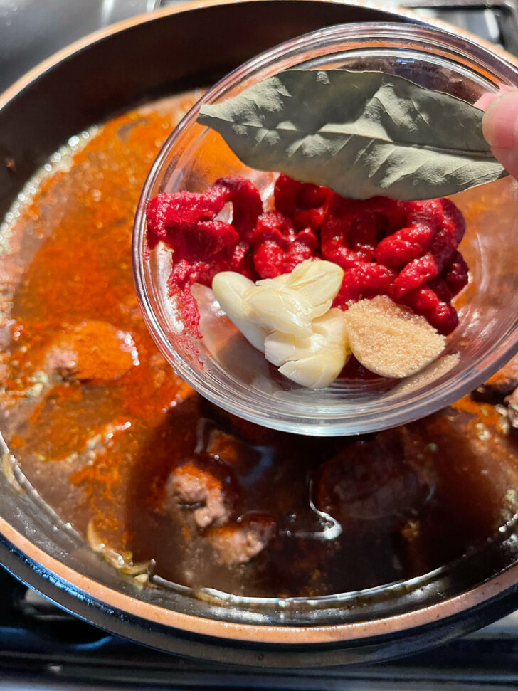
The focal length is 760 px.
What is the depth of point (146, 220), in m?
0.189
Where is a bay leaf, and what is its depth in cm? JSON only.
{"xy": [358, 134], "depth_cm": 18.7}
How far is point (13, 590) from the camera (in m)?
0.203
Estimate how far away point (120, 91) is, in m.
0.249
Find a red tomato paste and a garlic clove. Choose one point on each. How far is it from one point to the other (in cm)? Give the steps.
Red tomato paste: pixel (315, 231), depth: about 19.7 cm
Garlic clove: pixel (235, 307), depth: about 18.0 cm
Offset across the image: about 2.9 cm
Depth offset = 19.7 - 18.0 = 1.7 cm
Total distance = sqrt(offset across the image^2 + depth offset^2) = sqrt(2.9^2 + 1.7^2) = 3.4 cm
